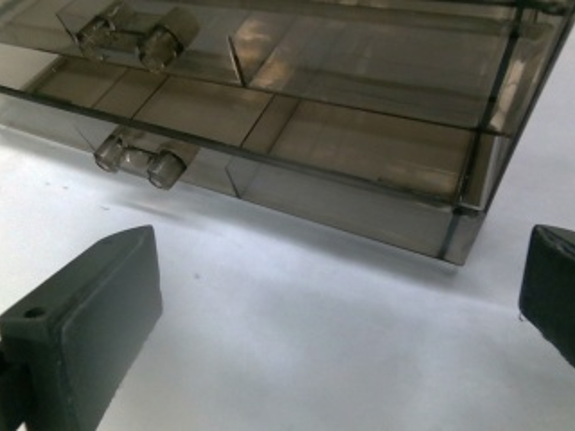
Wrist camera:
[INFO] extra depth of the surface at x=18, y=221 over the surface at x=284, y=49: 5.6 cm
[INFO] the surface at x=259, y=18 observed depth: 10.4 cm
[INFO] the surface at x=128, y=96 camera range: 19.0 cm
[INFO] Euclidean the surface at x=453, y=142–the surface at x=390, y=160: 2.4 cm
